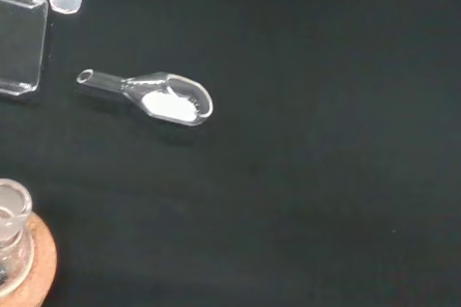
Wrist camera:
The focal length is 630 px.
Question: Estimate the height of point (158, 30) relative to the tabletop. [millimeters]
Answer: It's 0 millimetres up.

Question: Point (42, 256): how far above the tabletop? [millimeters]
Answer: It's 29 millimetres up.

